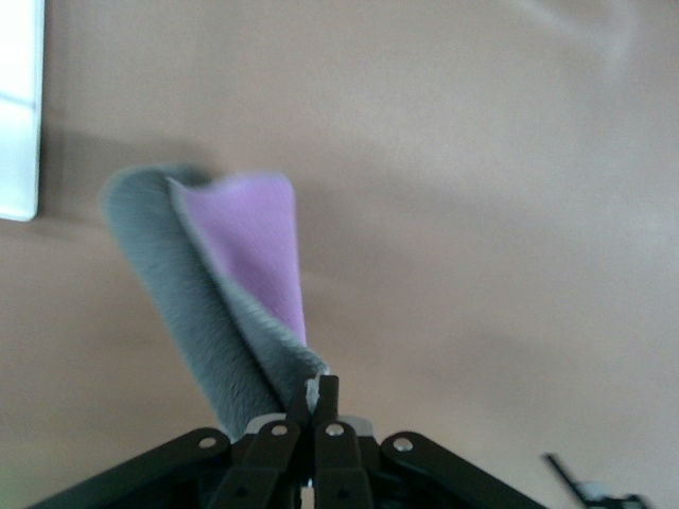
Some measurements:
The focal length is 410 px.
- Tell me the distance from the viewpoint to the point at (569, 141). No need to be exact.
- Somewhere near 52cm.
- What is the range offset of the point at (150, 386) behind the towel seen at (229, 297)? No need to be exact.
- The point at (150, 386) is farther by 29cm.
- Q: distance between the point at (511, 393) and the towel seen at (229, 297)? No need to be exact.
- Around 61cm.
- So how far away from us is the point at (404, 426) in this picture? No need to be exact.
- Its depth is about 64cm.
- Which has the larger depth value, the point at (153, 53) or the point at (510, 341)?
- That would be the point at (510, 341).
